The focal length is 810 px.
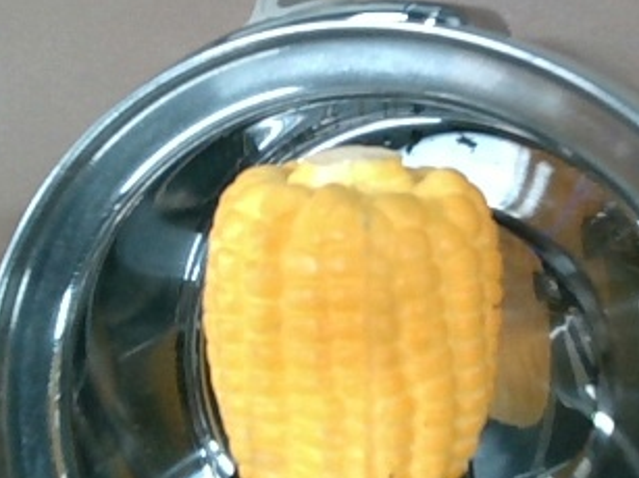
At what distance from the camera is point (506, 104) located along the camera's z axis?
0.631ft

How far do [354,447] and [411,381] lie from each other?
0.042ft

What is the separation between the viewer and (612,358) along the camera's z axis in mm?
267

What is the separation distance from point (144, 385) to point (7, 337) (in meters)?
0.049

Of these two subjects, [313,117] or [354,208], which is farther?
[313,117]

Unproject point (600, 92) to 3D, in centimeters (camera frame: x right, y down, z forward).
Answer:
(6.5, -3.4, 18.0)

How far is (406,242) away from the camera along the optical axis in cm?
12.0

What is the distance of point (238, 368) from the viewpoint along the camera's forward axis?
4.93 inches

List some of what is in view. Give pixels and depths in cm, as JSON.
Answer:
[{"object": "corn", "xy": [348, 339], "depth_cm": 11.9}]

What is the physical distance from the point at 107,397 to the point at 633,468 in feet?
0.571

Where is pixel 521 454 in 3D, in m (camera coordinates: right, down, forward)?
(0.077, 0.082, 0.306)

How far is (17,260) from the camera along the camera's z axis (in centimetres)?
24.3

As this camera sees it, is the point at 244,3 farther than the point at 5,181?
No

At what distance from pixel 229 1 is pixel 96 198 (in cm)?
15.4

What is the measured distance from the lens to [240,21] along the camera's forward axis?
35.6 centimetres

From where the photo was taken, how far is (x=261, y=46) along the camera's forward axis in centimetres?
20.9

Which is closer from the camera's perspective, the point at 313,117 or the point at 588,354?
the point at 313,117

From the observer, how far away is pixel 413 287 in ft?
0.393
